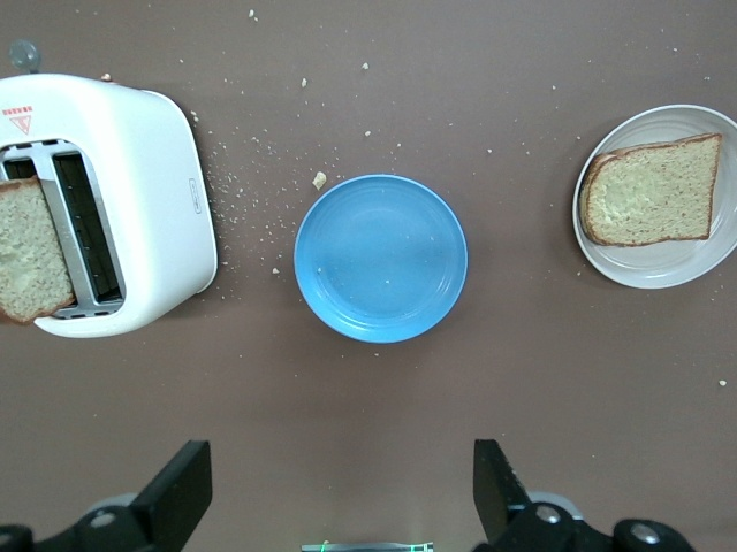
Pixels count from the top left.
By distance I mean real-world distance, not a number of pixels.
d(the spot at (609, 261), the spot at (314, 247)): 34.2 centimeters
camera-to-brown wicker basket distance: not in this picture
